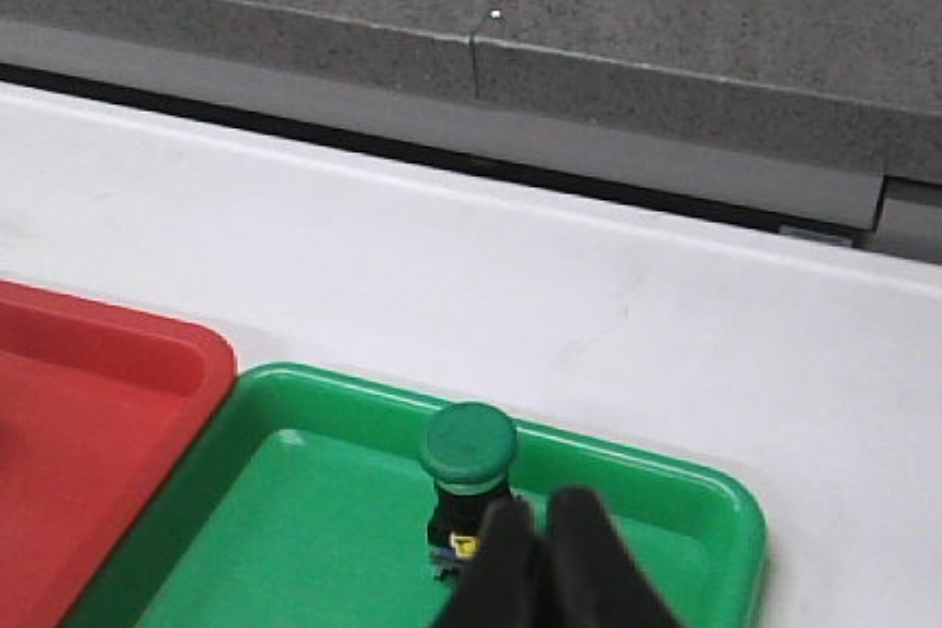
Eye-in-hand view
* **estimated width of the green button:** 3.6 centimetres.
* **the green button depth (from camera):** 39.8 centimetres.
